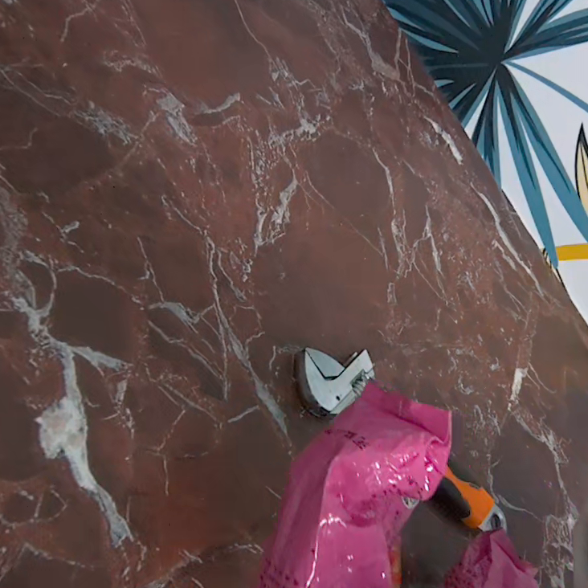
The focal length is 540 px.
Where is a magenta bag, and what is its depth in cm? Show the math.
Location: (373, 466)
Edges: (272, 538), (391, 583)
Apparent size = sqrt((391 - 272)**2 + (583 - 538)**2) = 127 px
Real size ~ 4.9 cm
Distance = focal length * real size / apparent size = 540 * 4.9 / 127 = 20.8 cm
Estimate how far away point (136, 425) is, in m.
0.261
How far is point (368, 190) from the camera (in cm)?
41.9
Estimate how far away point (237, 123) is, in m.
0.355
